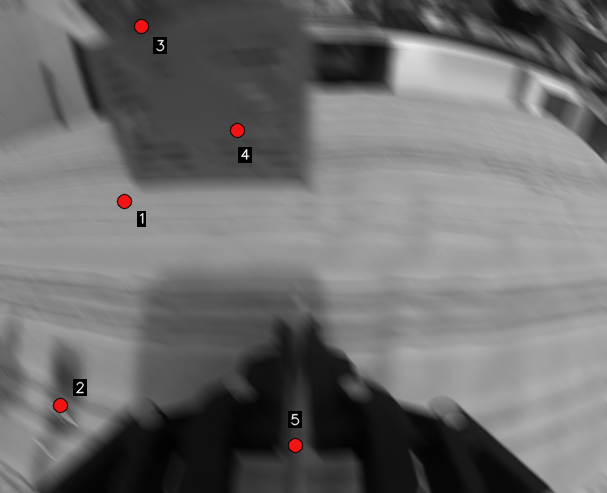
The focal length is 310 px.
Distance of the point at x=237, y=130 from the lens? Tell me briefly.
That's 19.5 cm.
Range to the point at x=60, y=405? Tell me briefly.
It's 10.9 cm away.
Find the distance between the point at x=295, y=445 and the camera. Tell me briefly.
Depth: 9.3 cm.
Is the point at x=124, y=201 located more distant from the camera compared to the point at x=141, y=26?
Yes
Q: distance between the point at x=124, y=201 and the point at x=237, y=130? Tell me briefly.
11.2 cm or so.
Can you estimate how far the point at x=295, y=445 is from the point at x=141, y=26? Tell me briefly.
Just about 23.0 cm.
